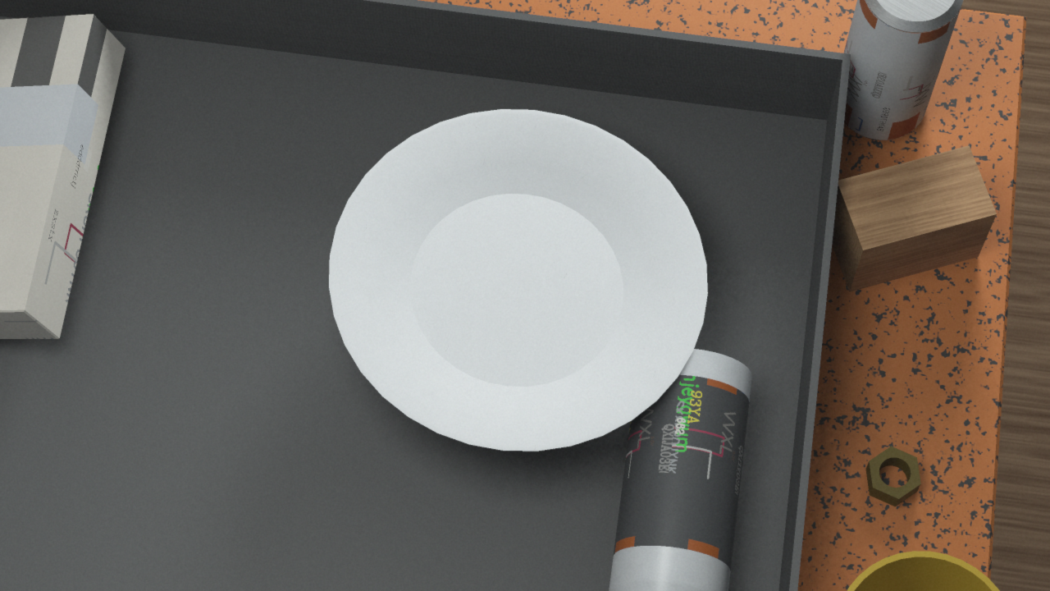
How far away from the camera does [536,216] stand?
52.64 inches

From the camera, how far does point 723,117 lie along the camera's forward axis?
1.411m

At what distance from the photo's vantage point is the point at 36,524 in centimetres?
131.6

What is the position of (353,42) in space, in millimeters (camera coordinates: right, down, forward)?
(-97, -142, 1403)

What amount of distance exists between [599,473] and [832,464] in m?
0.125

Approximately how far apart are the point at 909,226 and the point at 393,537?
31.9cm

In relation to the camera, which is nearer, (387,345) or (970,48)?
(387,345)

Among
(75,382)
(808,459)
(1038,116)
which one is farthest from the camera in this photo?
(1038,116)

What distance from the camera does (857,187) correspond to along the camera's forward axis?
1335 millimetres

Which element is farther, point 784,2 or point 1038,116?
point 1038,116

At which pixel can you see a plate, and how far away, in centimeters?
(518,280), 132.0 centimeters

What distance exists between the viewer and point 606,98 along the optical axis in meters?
1.415

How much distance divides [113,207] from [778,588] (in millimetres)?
422

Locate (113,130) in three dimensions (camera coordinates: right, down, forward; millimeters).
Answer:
(-232, -93, 1406)

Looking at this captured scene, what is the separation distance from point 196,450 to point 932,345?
0.402m

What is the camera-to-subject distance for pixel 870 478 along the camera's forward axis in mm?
1320

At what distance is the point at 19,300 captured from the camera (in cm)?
129.7

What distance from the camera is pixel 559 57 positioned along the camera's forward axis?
1386 millimetres
